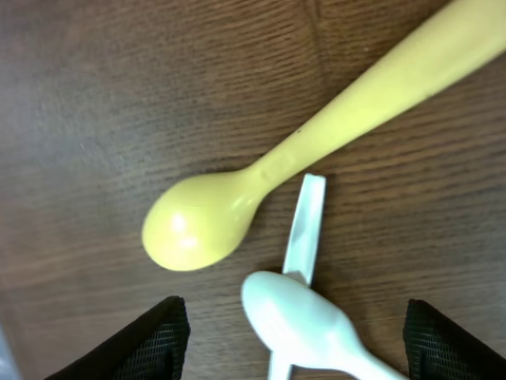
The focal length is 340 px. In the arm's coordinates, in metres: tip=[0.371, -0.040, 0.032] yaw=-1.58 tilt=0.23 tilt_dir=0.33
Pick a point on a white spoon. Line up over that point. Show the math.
White spoon: at (304, 328)
Spot straight below the gripper: (303, 256)
Gap right in the image ≈ 0.000 m
Gap up in the image ≈ -0.025 m
Image right, in the arm's axes = (cos(yaw), sin(yaw)) = (cos(-1.58), sin(-1.58)) = (-0.009, -1.000)
Image up, in the arm's axes = (-sin(yaw), cos(yaw)) = (1.000, -0.009)
Move = gap right × image right + gap up × image up = 0.000 × (-0.009, -1.000) + (-0.025) × (1.000, -0.009) = (-0.025, 0.000) m
Goal = tip + move = (0.371, -0.040) + (-0.025, 0.000) = (0.346, -0.040) m
Length of the move = √((-0.025)² + 0.000²) = 0.025 m
Lined up already (within 0.02 m)? 0.025 ≥ 0.02, so no
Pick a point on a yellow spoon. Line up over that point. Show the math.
Yellow spoon: at (198, 217)
Spot straight below the gripper: (303, 256)
Gap right in the image ≈ -0.039 m
Gap up in the image ≈ 0.018 m
Image right, in the arm's axes = (cos(yaw), sin(yaw)) = (cos(-1.58), sin(-1.58)) = (-0.009, -1.000)
Image up, in the arm's axes = (-sin(yaw), cos(yaw)) = (1.000, -0.009)
Move = gap right × image right + gap up × image up = -0.039 × (-0.009, -1.000) + 0.018 × (1.000, -0.009) = (0.018, 0.039) m
Goal = tip + move = (0.371, -0.040) + (0.018, 0.039) = (0.389, -0.001) m
Length of the move = √(0.018² + 0.039²) = 0.043 m
Lined up already (within 0.02 m)? 0.043 ≥ 0.02, so no
